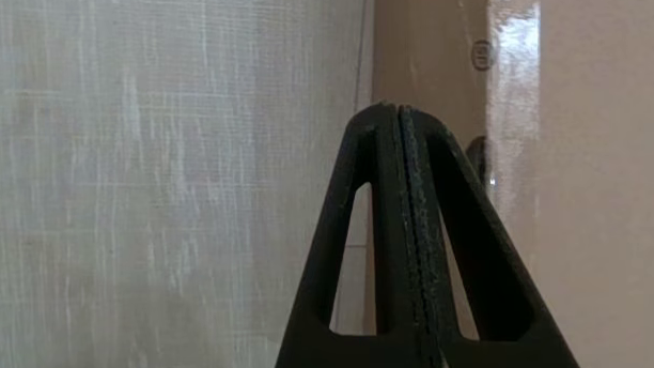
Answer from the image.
### From this vantage point, how far off is point column 363, row 23?
34.8 cm.

### Where along the depth axis is point column 87, row 345, counting from the camera?
38.4 cm.

### Which is the more distant of point column 212, row 358 and point column 300, row 42?
Point column 212, row 358.

### Which of point column 28, row 11 or point column 282, row 258 is the shorter distance from the camera?
Point column 28, row 11.

### Is point column 235, row 354 less than 70 cm from the camera? Reply YES or NO.
YES.

### What distance separates point column 212, row 358 from point column 363, row 23?
20.7 cm.

